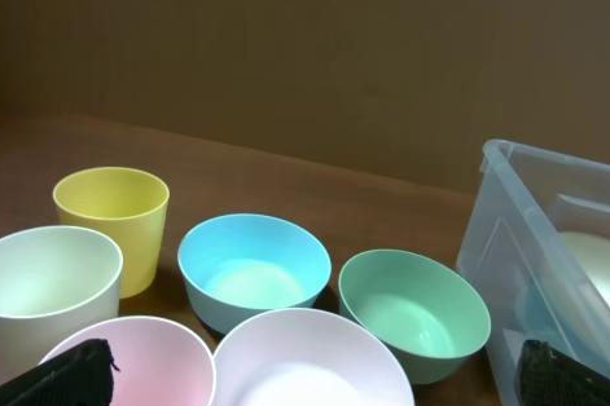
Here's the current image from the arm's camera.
Question: Is the horizontal gap from the yellow cup to the right edge bigger than half the image width?
Answer: Yes

Question: Which way should the yellow cup be pushed to move it toward the nearest side edge of the photo, left or right?
Answer: Left

